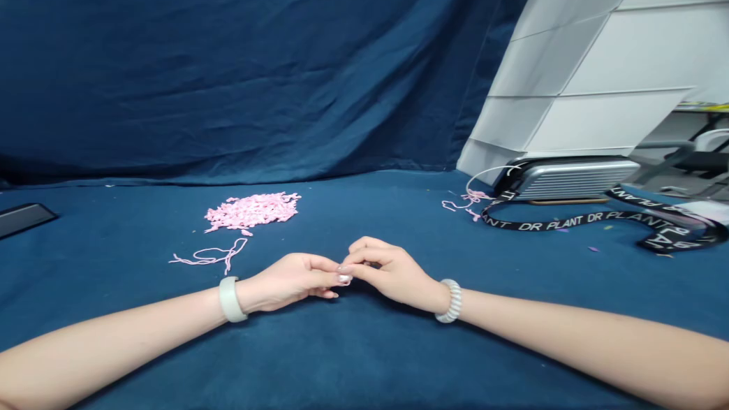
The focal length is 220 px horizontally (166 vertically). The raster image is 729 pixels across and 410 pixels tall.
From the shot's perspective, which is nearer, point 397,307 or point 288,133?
point 397,307

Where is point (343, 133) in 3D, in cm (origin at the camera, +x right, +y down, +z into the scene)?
(-6.0, -25.3, 60.9)

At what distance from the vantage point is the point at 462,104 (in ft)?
2.129

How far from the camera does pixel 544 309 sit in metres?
0.239

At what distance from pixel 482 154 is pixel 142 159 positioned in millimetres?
984

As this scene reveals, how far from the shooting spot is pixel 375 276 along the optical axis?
241mm

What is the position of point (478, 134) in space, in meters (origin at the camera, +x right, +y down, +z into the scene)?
(0.292, -0.247, 0.689)

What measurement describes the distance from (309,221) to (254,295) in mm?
248

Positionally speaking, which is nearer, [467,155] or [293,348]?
[293,348]

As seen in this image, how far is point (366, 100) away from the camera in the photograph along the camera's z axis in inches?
22.64

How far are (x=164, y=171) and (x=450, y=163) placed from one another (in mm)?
892

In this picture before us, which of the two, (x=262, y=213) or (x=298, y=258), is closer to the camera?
(x=298, y=258)

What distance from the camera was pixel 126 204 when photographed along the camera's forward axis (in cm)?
44.6

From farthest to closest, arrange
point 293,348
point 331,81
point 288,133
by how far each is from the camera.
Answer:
point 288,133 → point 331,81 → point 293,348

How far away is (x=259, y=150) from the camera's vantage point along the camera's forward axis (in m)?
0.615

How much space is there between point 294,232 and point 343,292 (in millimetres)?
180

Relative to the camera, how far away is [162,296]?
0.781 feet

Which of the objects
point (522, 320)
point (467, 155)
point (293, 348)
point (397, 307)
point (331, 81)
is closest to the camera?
point (293, 348)

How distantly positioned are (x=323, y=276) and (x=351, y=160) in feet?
1.693

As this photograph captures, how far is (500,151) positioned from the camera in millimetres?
628

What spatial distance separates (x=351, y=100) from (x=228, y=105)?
30.7cm

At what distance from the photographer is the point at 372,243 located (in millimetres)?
274

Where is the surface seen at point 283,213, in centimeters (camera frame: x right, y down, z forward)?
(-17.1, 2.4, 44.3)
